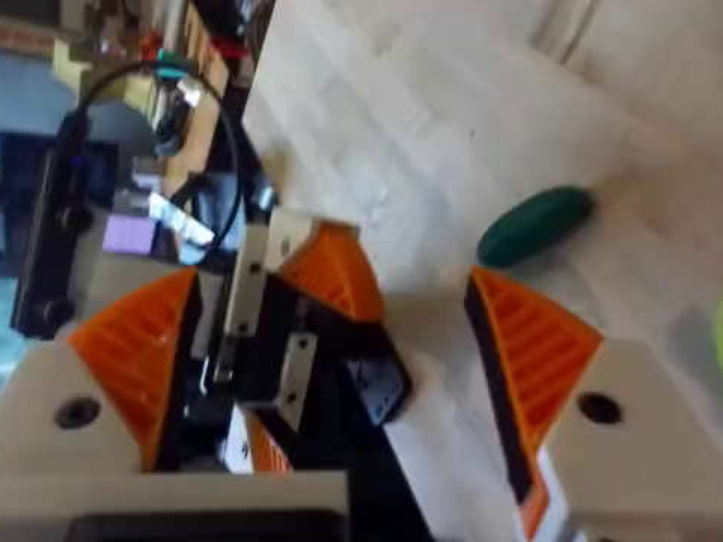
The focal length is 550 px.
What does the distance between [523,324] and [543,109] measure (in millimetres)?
281

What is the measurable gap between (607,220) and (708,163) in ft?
0.200

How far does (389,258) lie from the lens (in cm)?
53.4

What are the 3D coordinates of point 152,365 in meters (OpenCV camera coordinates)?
(-0.049, 0.022, 0.128)

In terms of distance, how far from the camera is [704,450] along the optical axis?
0.356ft

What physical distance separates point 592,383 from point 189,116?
62.84 inches

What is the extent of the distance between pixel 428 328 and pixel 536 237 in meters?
0.153

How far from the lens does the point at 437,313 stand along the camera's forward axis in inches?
18.57

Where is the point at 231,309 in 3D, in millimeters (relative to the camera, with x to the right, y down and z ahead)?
(-79, 23, 331)

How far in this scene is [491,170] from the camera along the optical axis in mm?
421

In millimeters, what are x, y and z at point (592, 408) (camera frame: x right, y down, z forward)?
(49, 29, 121)

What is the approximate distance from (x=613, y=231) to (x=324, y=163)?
0.389 metres

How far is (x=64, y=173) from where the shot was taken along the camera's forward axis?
1.083 ft

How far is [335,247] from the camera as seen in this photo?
28.2cm

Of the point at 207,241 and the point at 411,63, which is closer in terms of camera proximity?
the point at 411,63

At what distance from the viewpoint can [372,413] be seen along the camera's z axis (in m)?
0.532

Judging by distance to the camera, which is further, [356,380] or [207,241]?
[207,241]

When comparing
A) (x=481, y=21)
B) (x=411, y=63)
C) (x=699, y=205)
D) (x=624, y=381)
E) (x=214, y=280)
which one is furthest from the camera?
(x=411, y=63)

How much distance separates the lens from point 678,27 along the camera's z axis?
1.010 feet

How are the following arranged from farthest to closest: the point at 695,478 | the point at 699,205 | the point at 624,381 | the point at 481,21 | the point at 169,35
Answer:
the point at 169,35, the point at 481,21, the point at 699,205, the point at 624,381, the point at 695,478

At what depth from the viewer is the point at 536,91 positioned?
388 mm

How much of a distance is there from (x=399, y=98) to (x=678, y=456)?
0.467 meters

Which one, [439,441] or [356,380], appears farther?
[356,380]
